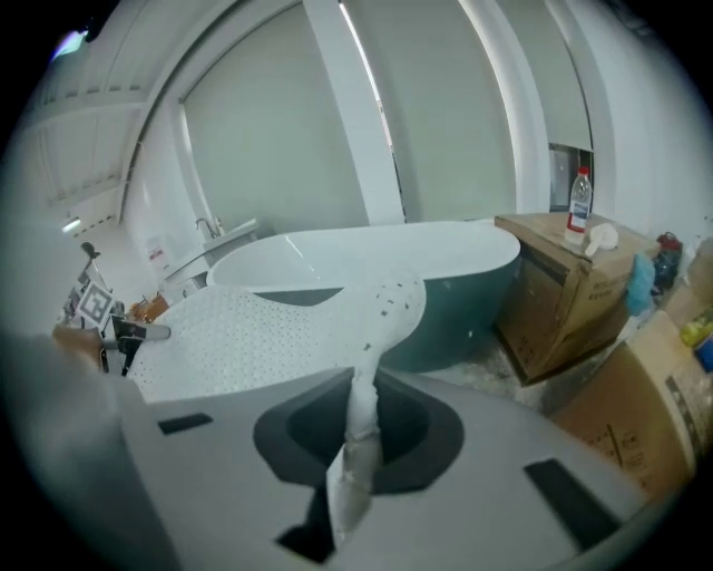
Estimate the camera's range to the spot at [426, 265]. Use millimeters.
819 mm.

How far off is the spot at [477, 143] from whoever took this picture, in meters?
0.721 m.

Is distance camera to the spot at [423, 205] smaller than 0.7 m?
No.

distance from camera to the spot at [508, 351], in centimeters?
58.8 cm.

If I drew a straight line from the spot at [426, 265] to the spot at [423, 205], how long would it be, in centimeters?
46.3 cm.

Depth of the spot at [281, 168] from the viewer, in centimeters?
99.5 cm.

